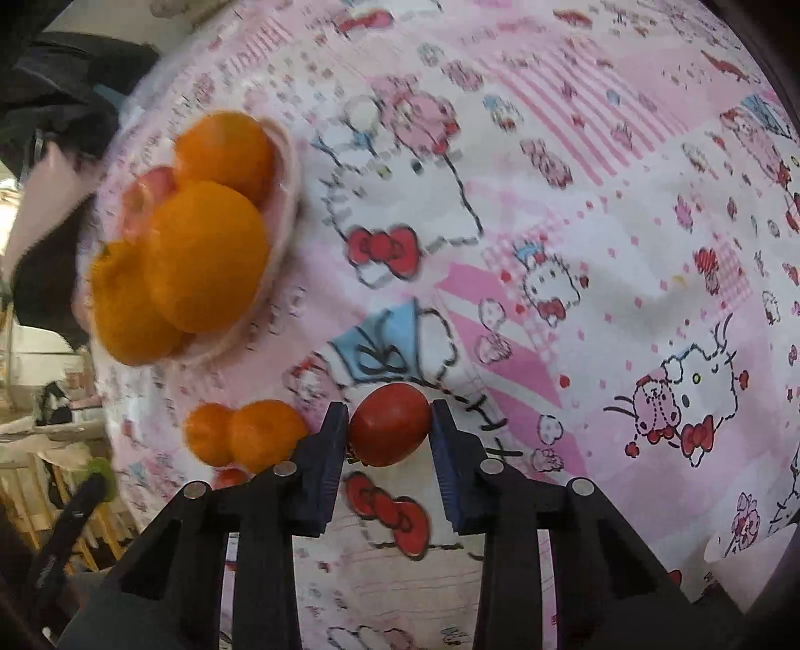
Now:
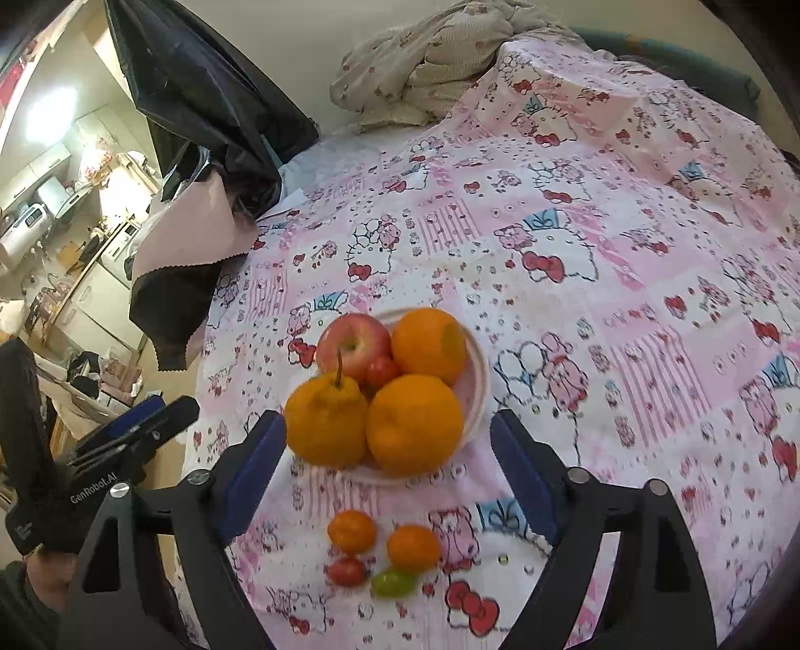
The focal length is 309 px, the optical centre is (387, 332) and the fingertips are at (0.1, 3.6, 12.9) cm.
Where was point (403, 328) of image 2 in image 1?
[176, 152]
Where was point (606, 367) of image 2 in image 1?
[477, 82]
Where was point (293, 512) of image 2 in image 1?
[174, 432]
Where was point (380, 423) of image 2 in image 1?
[149, 274]
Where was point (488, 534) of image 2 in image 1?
[365, 389]
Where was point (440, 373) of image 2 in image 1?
[220, 176]
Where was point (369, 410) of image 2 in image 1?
[145, 268]
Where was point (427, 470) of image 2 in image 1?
[243, 314]
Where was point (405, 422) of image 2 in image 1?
[161, 255]
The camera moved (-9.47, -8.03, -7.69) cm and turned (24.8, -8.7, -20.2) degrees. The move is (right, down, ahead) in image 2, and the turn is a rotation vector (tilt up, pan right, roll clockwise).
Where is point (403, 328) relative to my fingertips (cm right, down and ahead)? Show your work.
In image 1: (176, 152)
Lens distortion: too large to triangulate
Estimated depth ≈ 28.8 cm
Right of the camera = (x − centre x) × depth / focal length = (403 − 387) × 28.8 / 309 = 1.5 cm
Down from the camera = (y − centre y) × depth / focal length = (328 − 332) × 28.8 / 309 = -0.4 cm
From the fingertips = (right, down, depth) − fingertips = (1.5, -0.4, 28.8) − (0.1, 3.6, 12.9) = (1.4, -4.0, 15.9) cm
Would closing now pinch that exact spot? no
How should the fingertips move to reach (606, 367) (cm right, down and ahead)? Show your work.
In image 1: (477, 82)
Lens distortion: too large to triangulate
Estimated depth ≈ 23.2 cm
Right of the camera ≈ 20.2 cm
Down from the camera ≈ 3.2 cm
From the fingertips = (right, down, depth) − fingertips = (20.2, 3.2, 23.2) − (0.1, 3.6, 12.9) = (20.1, -0.4, 10.3) cm
Would closing now pinch that exact spot? no
